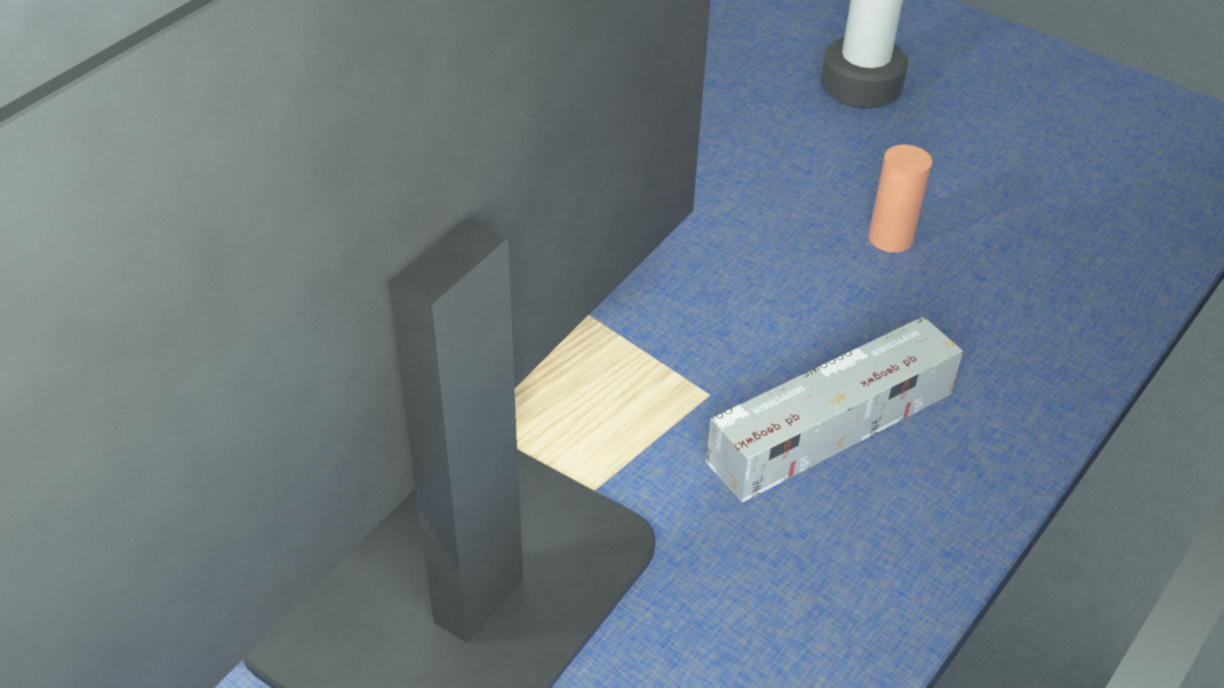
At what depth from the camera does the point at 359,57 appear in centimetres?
50.7

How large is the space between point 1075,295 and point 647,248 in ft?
1.251

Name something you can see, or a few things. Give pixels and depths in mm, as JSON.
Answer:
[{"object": "box", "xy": [831, 408], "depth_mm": 857}]

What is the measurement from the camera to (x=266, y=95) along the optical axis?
471 mm

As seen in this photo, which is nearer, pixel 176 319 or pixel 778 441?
pixel 176 319

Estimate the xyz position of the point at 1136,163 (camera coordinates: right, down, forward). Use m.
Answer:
(0.449, -0.154, 1.128)

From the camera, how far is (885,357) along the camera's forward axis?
0.891 m

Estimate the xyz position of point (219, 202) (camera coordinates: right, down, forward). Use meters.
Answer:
(-0.141, -0.051, 0.474)

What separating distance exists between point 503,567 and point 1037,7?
8.138 ft

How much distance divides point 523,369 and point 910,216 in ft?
1.336

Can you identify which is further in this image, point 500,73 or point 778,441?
point 778,441

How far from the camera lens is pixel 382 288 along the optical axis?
1.925 feet

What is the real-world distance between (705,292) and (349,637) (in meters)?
0.385

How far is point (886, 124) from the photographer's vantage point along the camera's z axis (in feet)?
3.810

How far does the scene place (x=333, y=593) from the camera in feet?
2.587

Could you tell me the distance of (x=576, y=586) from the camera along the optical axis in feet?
2.612

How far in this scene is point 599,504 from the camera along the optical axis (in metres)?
0.841
